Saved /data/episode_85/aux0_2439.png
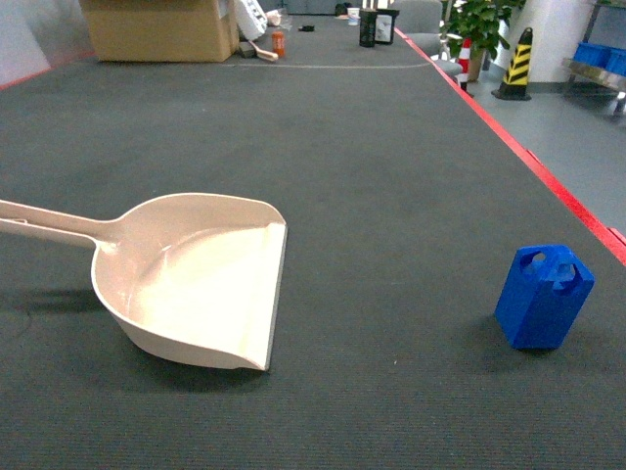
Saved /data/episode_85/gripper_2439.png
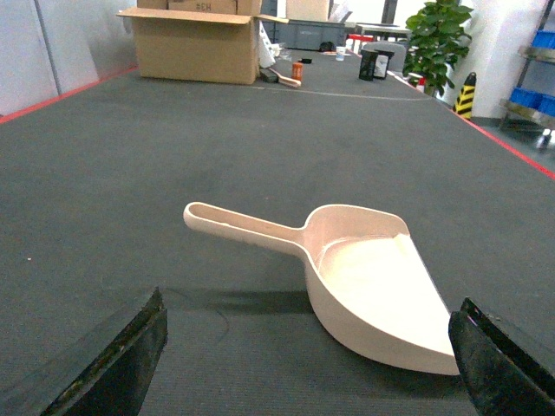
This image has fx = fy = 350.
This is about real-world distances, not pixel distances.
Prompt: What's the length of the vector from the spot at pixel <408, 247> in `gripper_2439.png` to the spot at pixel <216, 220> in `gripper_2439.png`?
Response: 10.1 inches

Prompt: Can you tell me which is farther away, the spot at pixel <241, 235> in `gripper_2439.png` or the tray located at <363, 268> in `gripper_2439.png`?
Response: The tray located at <363, 268> in `gripper_2439.png`

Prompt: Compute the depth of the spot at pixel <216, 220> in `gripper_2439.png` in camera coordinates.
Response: 15.2 inches

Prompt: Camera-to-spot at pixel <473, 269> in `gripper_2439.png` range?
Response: 17.4 inches

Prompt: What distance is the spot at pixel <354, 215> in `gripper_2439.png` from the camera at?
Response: 18.8 inches

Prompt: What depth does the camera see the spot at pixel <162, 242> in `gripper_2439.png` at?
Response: 18.3 inches

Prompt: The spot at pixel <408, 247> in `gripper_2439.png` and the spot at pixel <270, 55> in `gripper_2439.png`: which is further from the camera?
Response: The spot at pixel <270, 55> in `gripper_2439.png`

